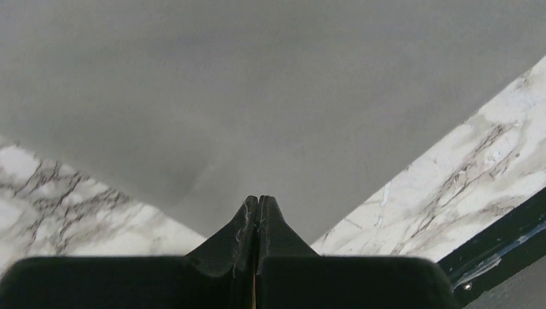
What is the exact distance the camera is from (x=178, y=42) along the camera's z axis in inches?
6.47

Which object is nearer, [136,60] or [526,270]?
[136,60]

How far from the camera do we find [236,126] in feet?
0.634

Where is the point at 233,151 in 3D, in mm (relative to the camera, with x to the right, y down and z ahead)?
(-26, -1, 202)

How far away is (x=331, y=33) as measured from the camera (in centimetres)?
17.7

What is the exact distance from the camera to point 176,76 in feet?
0.567

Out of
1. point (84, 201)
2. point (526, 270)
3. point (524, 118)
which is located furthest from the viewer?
point (526, 270)

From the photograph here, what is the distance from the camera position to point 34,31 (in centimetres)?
15.0

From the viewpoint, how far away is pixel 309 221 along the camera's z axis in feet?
0.803

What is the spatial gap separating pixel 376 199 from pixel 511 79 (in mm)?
132

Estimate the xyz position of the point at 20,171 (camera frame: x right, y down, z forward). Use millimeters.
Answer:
(-151, 10, 186)

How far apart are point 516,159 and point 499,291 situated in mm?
227

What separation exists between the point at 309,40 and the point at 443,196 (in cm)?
19.7

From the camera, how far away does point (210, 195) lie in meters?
0.217

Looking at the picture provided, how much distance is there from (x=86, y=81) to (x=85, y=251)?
0.431 feet

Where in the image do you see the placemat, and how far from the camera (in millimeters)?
(256, 82), 182 millimeters

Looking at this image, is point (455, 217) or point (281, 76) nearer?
point (281, 76)

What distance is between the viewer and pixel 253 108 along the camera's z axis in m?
0.189
